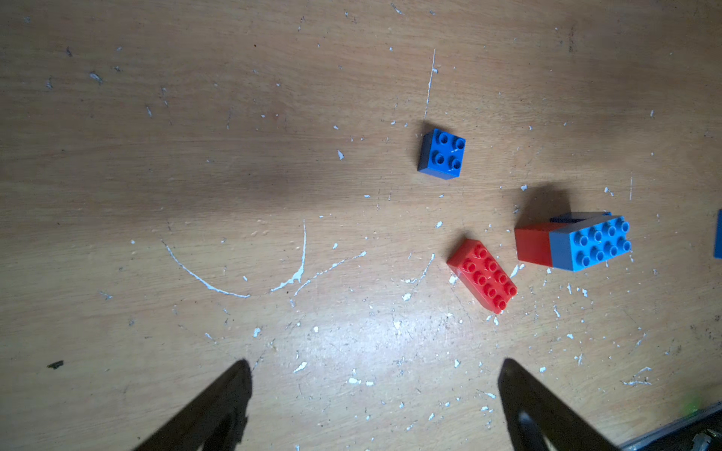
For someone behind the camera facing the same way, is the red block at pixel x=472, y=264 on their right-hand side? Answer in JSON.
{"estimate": "yes"}
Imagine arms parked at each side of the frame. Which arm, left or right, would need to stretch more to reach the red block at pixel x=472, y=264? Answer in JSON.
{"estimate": "left"}
